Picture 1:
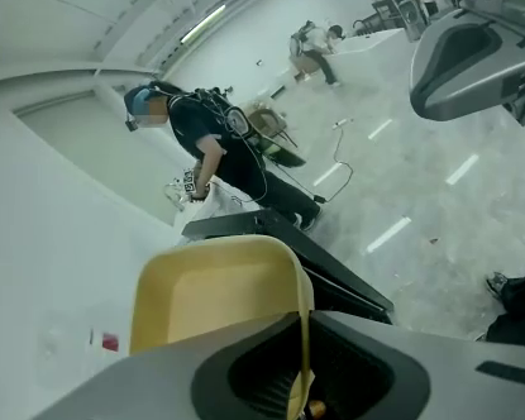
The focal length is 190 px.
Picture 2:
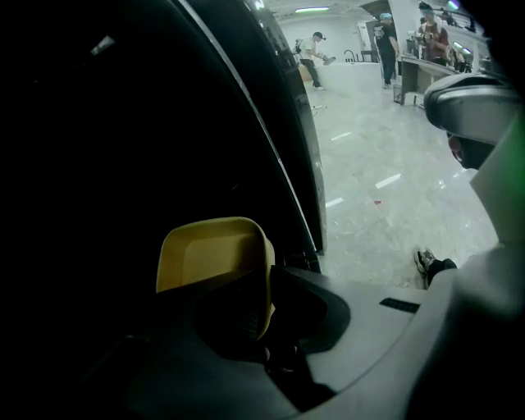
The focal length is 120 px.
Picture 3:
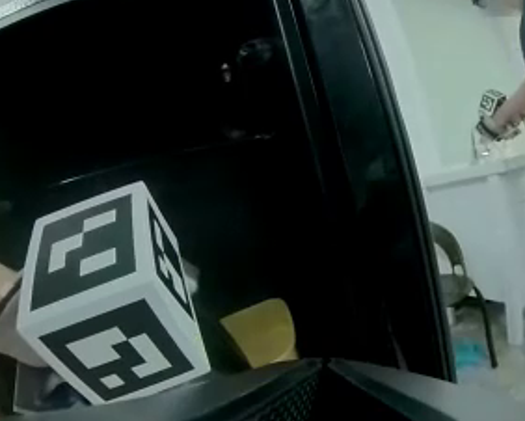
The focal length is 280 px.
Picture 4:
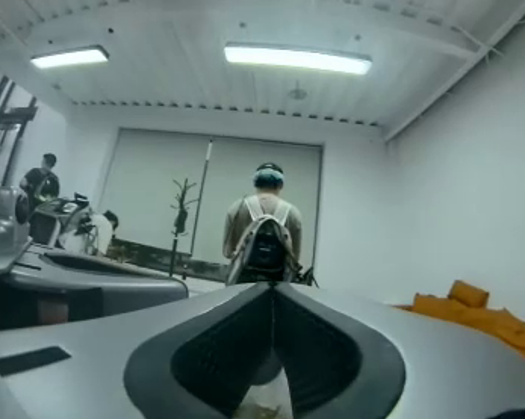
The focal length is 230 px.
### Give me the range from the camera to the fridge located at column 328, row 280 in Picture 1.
43.0 centimeters from the camera.

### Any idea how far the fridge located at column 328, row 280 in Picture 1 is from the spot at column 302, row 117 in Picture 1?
It comes to 316.9 centimeters.

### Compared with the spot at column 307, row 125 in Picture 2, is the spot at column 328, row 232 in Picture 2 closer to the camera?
No.

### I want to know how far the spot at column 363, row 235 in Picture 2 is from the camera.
About 58.9 centimeters.

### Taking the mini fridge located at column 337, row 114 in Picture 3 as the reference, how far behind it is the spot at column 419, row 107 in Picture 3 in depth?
The spot at column 419, row 107 in Picture 3 is farther by 108.5 centimeters.

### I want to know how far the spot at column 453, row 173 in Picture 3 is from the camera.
It's 96.4 centimeters away.

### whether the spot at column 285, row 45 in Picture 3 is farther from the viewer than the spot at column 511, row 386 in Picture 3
No.

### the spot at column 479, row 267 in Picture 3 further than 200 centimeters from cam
No.

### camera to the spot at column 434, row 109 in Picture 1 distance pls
Close to 8.1 centimeters.

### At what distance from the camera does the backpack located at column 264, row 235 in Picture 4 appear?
Roughly 109.2 centimeters from the viewpoint.

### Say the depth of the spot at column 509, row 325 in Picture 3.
Maybe 78.9 centimeters.

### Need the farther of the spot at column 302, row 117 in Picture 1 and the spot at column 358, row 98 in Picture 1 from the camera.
The spot at column 302, row 117 in Picture 1.

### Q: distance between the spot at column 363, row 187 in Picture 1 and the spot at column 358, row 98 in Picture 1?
That's roughly 170.4 centimeters.

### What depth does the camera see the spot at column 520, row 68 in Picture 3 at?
165.4 centimeters, roughly.

